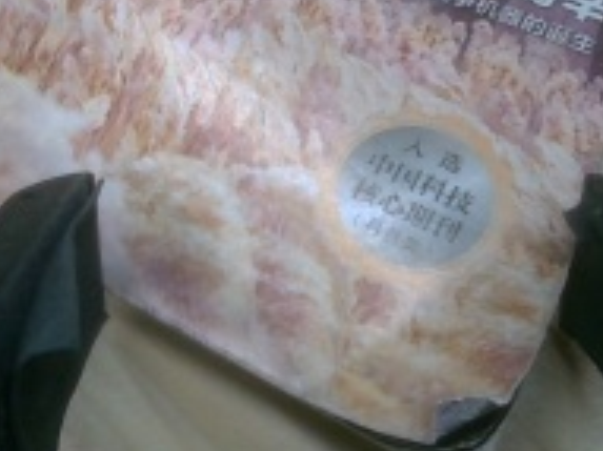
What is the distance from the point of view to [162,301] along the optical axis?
10.6 centimetres

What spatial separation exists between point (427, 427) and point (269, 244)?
34 millimetres

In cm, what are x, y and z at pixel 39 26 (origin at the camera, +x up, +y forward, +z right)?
(3.6, 11.8, -4.7)

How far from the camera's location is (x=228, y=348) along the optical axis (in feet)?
0.337

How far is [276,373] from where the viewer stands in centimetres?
10.1

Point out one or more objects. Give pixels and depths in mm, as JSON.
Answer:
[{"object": "magazine", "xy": [266, 105], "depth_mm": 98}]

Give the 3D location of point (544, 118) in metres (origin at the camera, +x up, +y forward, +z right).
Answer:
(0.018, 0.112, 0.039)

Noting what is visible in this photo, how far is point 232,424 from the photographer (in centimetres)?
10.2

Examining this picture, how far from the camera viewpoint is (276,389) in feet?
0.344

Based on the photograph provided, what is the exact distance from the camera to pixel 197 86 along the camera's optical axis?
0.100m

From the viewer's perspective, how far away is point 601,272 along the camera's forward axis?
8.4 cm

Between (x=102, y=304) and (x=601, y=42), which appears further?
(x=601, y=42)

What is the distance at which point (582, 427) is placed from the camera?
104 mm

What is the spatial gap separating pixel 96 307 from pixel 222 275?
24 millimetres

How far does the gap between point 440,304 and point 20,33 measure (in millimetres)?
87
